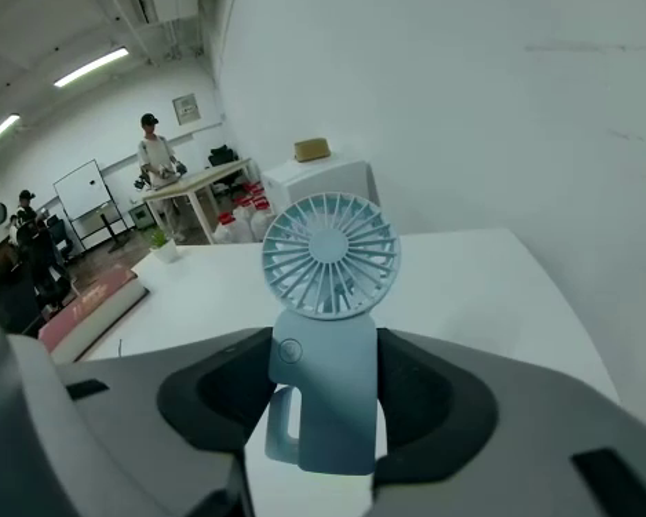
[request] Looking at this photo, what's the depth of the spot at pixel (435,134)?
[reply] 38.3 cm
[request] Looking at this photo, what's the depth of the spot at pixel (430,146)?
[reply] 41.3 cm
[request] Looking at this photo, what's the depth of the spot at pixel (361,214)?
[reply] 11.0 cm
[request] Looking at this photo, what's the depth of the spot at pixel (194,270)?
[reply] 43.1 cm
[request] Looking at this photo, what's the depth of the spot at pixel (178,106)?
[reply] 318.8 cm
[request] Looking at this photo, what's the depth of the spot at pixel (387,128)?
[reply] 49.2 cm
[request] What is the Euclidean distance between the spot at pixel (194,270) and the spot at pixel (361,214)?
[reply] 44.8 cm
